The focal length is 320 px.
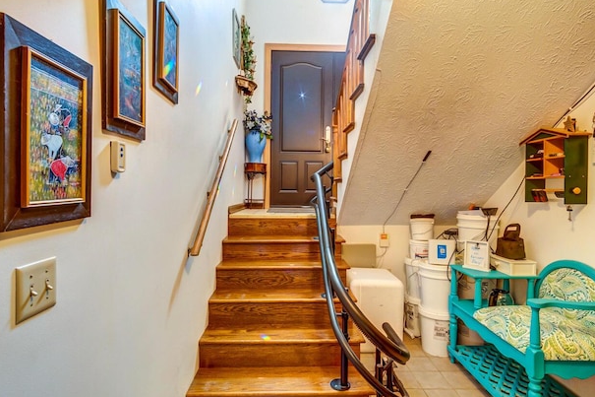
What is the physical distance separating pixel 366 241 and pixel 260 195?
1.72 metres

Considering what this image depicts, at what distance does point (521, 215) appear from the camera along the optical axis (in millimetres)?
2573

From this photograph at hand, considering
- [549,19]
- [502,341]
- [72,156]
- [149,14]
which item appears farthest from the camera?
[502,341]

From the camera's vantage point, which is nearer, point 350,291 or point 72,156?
point 72,156

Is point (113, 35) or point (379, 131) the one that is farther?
point (379, 131)

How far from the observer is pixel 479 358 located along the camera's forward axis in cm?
232

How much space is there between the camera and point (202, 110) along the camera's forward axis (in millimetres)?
2080

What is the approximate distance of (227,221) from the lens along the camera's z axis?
2924 millimetres

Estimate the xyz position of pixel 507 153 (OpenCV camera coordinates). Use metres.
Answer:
(1.57, -0.34, 2.41)

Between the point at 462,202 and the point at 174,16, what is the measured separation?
265cm

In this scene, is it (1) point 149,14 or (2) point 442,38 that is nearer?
(1) point 149,14

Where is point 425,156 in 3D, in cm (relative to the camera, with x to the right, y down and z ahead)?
(94, -31, 238)

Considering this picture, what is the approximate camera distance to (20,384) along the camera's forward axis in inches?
25.3

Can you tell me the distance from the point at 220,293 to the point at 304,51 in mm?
3342

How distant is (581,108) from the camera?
201 centimetres

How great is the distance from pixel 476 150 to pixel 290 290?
1708 mm

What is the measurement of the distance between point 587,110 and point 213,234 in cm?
255

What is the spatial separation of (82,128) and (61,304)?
16.6 inches

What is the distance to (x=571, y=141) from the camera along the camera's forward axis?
6.52 ft

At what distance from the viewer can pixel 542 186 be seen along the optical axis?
2.34 metres

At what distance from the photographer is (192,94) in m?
1.86

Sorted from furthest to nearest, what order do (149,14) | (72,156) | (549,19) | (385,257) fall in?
1. (385,257)
2. (549,19)
3. (149,14)
4. (72,156)

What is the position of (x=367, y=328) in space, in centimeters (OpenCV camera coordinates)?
(28, 52, 130)
